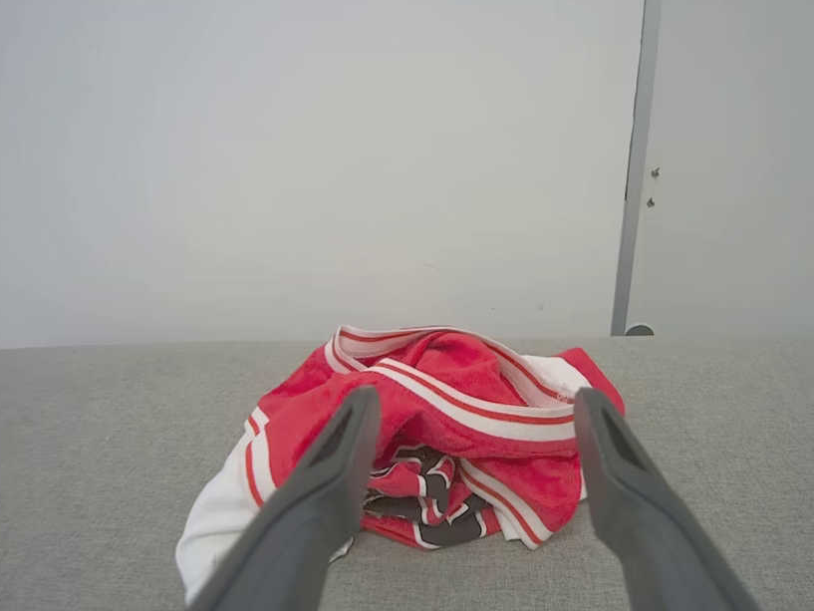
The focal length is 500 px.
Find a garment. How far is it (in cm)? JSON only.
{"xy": [477, 471], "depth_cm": 25.1}
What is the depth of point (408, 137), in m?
0.590
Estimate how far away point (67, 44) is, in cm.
55.7
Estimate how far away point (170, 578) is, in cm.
24.3
